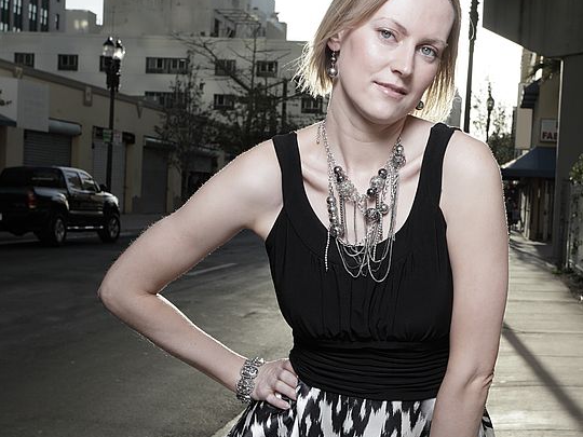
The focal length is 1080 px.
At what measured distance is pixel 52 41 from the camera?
77676mm

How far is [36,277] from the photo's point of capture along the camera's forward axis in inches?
639

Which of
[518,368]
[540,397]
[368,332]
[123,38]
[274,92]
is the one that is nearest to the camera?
[368,332]

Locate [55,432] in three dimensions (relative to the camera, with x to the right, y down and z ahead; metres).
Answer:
(-1.46, 1.32, 6.69)

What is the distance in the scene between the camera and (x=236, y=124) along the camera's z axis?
2146 inches

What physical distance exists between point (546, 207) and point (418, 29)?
37.7 metres

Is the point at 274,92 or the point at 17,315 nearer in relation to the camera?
the point at 17,315

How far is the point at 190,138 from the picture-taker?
1950 inches

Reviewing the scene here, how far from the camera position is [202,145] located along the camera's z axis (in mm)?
54752

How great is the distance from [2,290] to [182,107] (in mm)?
36827

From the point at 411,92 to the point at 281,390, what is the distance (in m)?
0.57

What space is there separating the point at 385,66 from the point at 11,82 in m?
34.8

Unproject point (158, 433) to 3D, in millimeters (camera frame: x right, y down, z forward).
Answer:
(-839, 1351, 6781)

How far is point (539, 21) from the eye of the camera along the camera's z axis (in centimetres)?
2340

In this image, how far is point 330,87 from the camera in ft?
6.77

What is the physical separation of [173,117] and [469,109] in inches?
1118

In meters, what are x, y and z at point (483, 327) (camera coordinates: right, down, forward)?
(0.32, 0.18, 1.76)

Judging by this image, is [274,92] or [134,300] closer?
[134,300]

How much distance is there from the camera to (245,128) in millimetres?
53060

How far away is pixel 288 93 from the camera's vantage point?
226 feet

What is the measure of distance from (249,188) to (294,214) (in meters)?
0.09

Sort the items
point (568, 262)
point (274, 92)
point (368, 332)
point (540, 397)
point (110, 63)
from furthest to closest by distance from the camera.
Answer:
1. point (274, 92)
2. point (110, 63)
3. point (568, 262)
4. point (540, 397)
5. point (368, 332)

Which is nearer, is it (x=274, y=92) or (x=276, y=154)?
(x=276, y=154)
